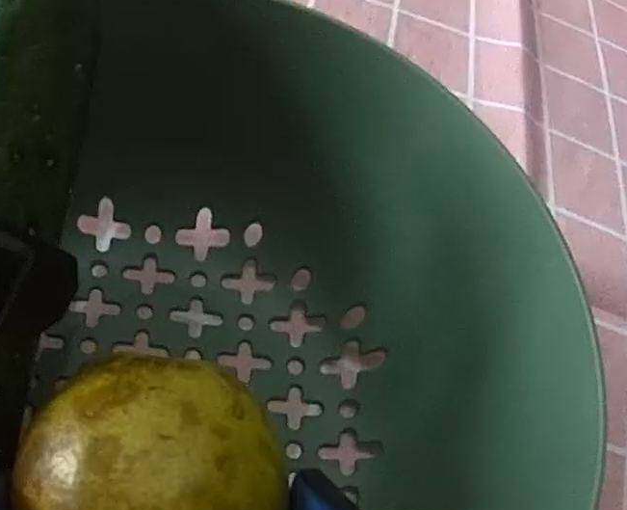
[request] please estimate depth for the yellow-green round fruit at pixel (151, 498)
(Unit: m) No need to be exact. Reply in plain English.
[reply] Its depth is about 0.11 m.
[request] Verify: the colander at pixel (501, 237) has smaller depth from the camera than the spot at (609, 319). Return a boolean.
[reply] true
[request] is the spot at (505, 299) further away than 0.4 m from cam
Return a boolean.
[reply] false
